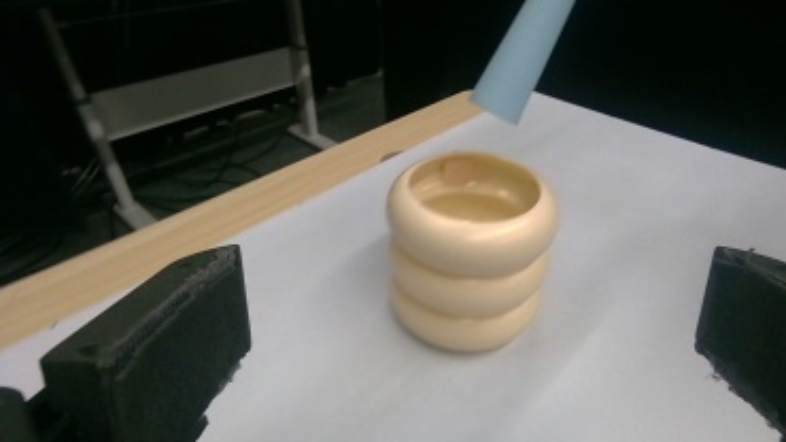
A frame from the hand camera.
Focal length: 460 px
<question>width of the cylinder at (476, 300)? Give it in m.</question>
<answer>0.090 m</answer>
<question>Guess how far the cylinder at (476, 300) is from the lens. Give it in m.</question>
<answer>0.263 m</answer>
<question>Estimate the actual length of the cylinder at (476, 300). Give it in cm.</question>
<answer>12.8 cm</answer>
